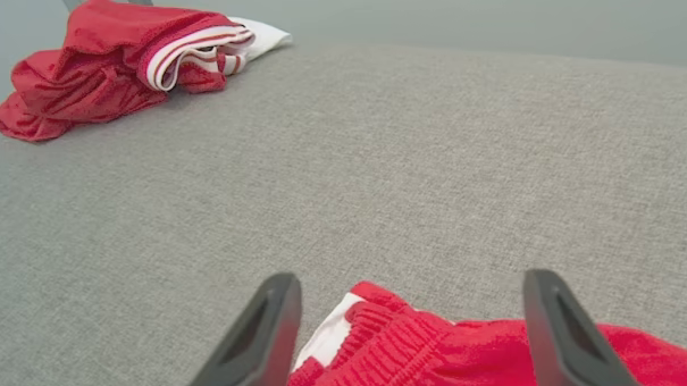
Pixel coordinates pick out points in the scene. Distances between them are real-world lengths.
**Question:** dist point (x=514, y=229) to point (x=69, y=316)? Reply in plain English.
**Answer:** The vector from point (x=514, y=229) to point (x=69, y=316) has a length of 227 mm.

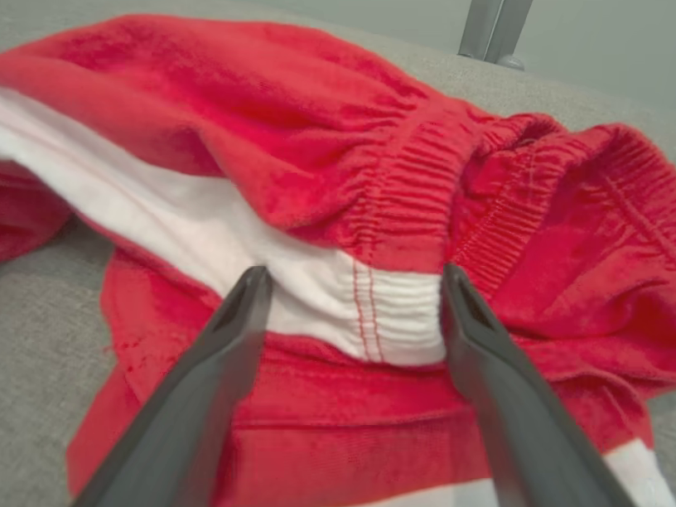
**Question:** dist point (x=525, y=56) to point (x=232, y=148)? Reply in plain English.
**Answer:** The vector from point (x=525, y=56) to point (x=232, y=148) has a length of 559 mm.

